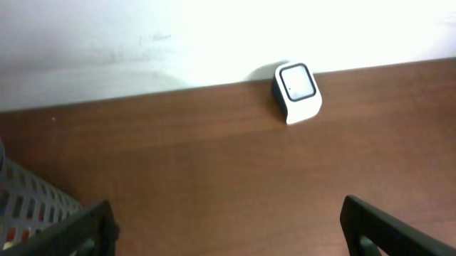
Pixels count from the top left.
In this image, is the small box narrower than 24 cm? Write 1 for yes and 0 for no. 1
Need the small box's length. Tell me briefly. Somewhere around 14 cm.
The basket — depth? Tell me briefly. 30 cm or so.
